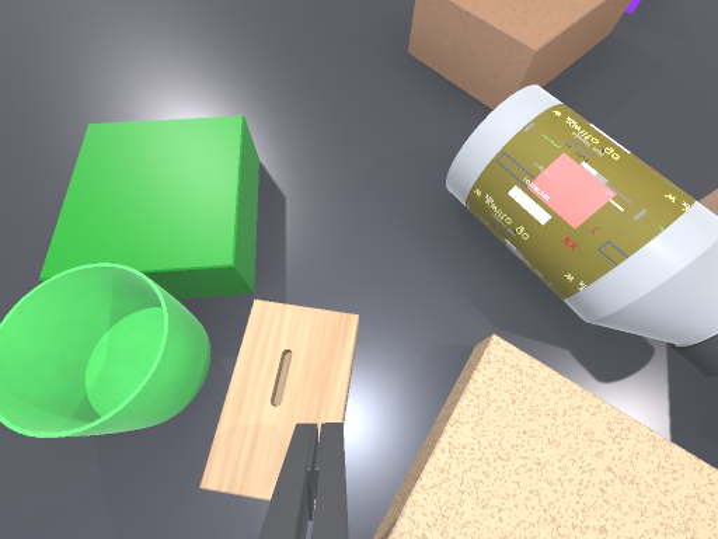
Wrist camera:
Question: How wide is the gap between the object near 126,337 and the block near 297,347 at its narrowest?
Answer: ~1.9 centimetres

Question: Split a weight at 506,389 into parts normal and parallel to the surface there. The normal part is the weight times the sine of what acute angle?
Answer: ~90 deg

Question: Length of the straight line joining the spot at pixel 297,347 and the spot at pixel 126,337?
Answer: ~8.9 centimetres

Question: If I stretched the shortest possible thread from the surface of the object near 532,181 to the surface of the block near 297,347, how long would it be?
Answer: ~7.9 centimetres

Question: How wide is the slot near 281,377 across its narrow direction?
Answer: ~0.4 centimetres

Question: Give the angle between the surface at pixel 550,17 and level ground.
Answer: ~0 deg

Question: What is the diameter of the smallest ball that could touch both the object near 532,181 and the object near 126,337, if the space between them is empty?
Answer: ~13.7 centimetres

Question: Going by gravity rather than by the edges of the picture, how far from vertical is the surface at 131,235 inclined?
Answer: ~90 deg

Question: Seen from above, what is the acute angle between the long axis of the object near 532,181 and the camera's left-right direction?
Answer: ~53 deg

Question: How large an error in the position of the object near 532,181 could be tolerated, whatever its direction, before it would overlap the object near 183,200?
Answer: ~10.2 centimetres

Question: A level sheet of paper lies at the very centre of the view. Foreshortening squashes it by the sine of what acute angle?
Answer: ~66 deg

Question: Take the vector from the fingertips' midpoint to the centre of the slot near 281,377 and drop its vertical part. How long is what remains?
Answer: ~2.9 centimetres

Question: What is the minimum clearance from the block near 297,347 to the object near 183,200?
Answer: ~1.5 centimetres

